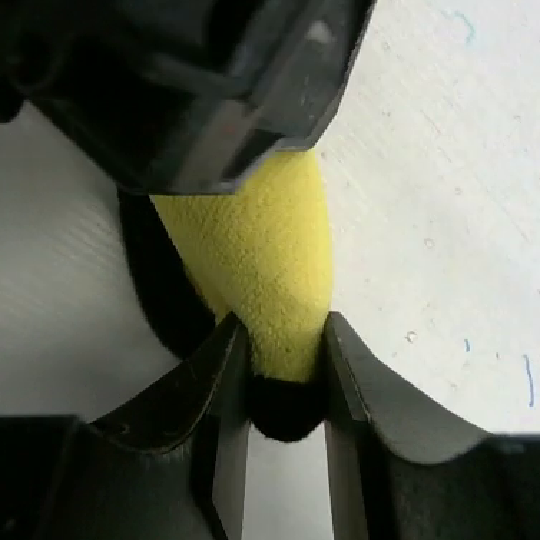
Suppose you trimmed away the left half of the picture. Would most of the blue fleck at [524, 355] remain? yes
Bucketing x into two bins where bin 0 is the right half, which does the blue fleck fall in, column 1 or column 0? column 0
